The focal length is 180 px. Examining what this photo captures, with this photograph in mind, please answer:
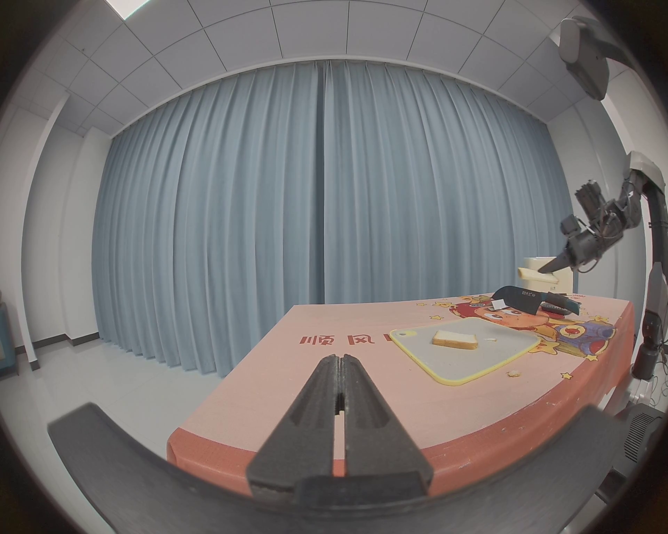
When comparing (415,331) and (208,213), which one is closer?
(415,331)

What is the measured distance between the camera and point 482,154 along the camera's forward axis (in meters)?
1.15

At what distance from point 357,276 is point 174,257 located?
143.3cm

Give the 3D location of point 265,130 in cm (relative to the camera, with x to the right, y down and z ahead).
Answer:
(-51.9, -104.5, 113.7)

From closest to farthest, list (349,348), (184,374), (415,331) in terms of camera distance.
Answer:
(349,348), (415,331), (184,374)

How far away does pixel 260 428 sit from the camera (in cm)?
13.0

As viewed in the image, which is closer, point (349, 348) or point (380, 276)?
point (349, 348)

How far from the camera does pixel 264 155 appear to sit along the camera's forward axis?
45.51 inches

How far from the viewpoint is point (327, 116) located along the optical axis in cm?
112.3

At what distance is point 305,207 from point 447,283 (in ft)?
3.69

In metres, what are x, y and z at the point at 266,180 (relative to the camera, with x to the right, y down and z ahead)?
(-0.474, -0.609, 1.158)

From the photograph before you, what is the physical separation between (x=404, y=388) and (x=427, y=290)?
1123mm

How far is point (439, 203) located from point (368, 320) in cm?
111.9

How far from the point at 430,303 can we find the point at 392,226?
68.4 cm

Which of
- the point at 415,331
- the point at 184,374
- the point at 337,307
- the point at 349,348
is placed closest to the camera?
the point at 349,348

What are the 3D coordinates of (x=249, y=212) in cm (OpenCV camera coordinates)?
(-58.1, -37.5, 115.8)

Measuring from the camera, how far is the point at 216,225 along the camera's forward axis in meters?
1.17

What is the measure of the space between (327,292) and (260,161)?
41.00 inches

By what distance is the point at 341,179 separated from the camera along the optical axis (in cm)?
116.5

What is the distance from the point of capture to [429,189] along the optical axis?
1157 millimetres

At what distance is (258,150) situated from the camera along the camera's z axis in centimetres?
113.0

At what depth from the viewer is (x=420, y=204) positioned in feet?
3.81

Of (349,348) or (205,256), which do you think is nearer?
(349,348)
